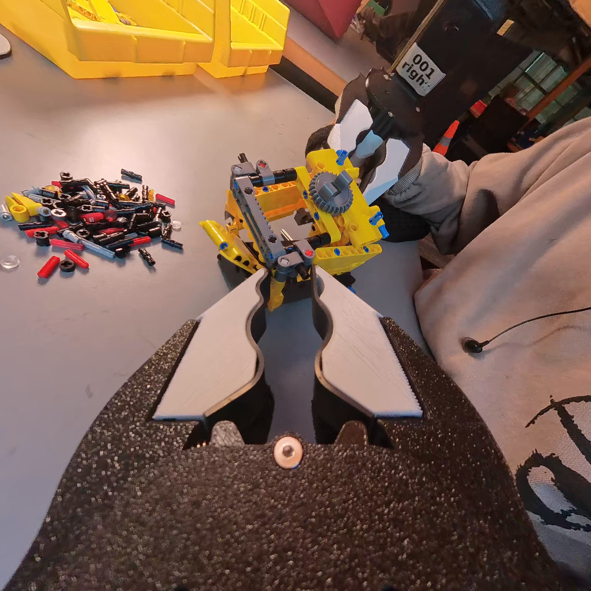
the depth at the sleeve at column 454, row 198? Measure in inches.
14.8 inches

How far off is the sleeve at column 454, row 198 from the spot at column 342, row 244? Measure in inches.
12.3 inches

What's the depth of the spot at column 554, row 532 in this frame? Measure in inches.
6.6 inches

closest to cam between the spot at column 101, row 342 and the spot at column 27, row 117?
the spot at column 101, row 342

